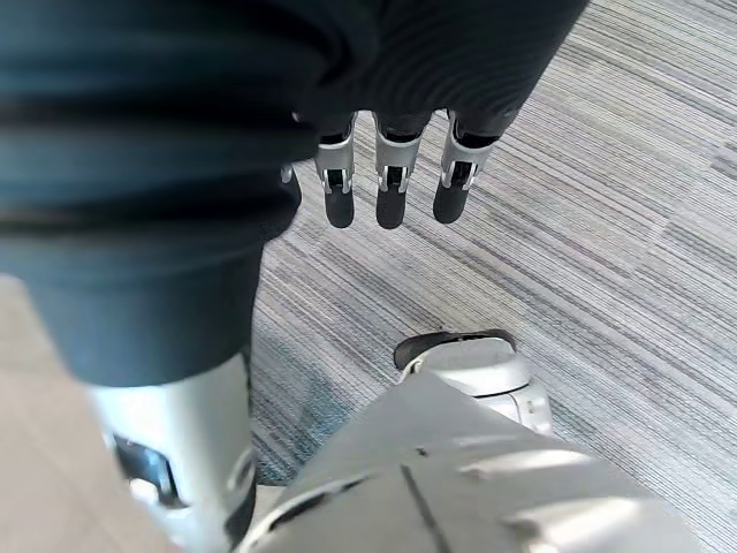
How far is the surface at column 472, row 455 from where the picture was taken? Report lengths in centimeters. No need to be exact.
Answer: approximately 17 cm
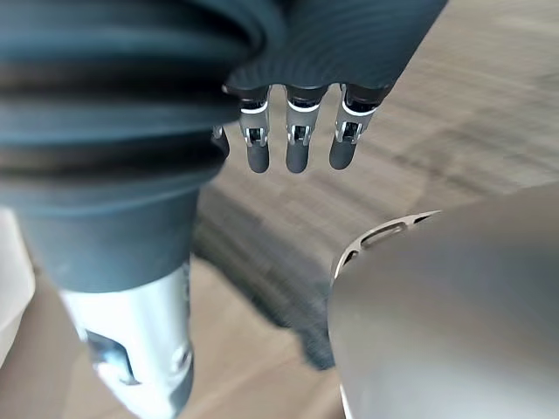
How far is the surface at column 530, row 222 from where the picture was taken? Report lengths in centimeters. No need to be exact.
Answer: approximately 11 cm
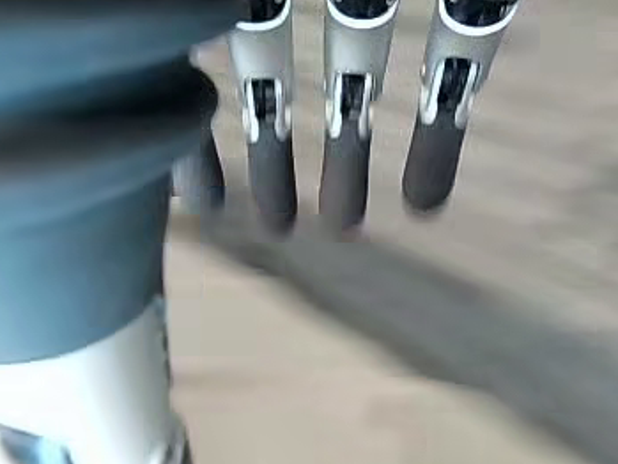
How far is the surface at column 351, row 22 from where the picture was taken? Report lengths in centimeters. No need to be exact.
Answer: approximately 13 cm
